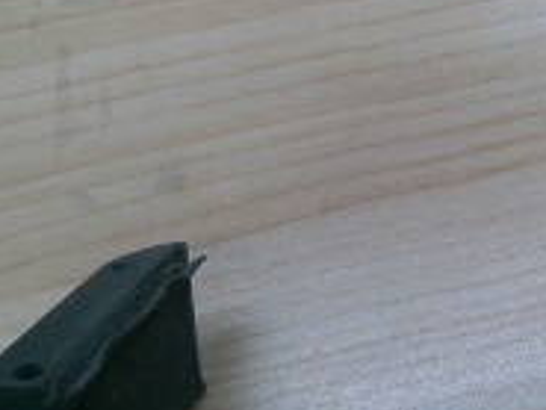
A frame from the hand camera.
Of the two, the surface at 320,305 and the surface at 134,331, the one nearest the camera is the surface at 134,331.
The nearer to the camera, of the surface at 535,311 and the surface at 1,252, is the surface at 535,311.
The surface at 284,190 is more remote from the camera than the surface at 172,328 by 4 cm.
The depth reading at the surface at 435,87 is 13 cm.
